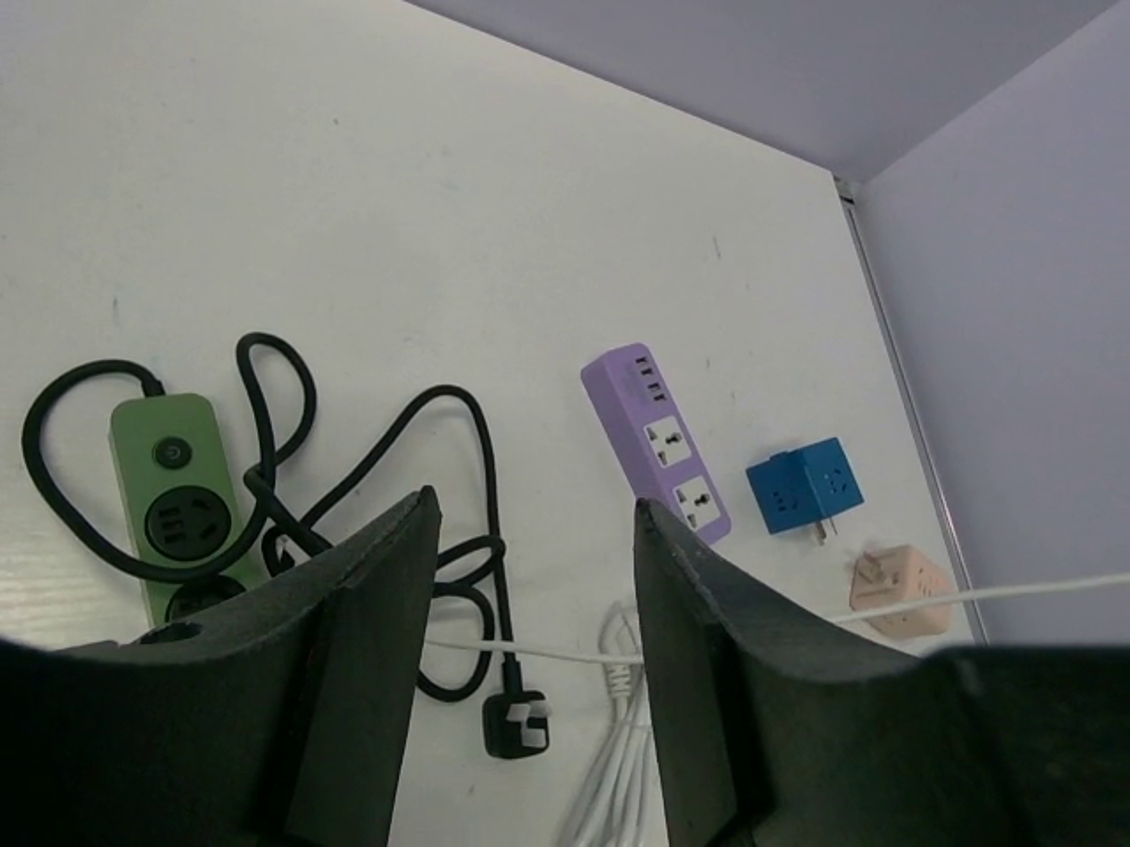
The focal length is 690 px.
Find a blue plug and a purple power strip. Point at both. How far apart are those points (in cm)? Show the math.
Blue plug: pixel (802, 486), depth ≈ 54.1 cm
Purple power strip: pixel (625, 387), depth ≈ 50.4 cm
Gap in the image plane ≈ 16.1 cm
Depth gap = 54.1 − 50.4 = 3.7 cm
Total distance = √(gap in the image plane² + depth gap²) = √(16.1² + 3.7²) = 16.5 cm
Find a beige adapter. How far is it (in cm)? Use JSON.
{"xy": [896, 574], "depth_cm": 57.4}
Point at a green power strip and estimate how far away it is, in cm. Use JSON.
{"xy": [170, 459], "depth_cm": 33.1}
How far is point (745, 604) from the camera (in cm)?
8.8
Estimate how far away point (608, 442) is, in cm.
51.8
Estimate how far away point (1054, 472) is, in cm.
70.0
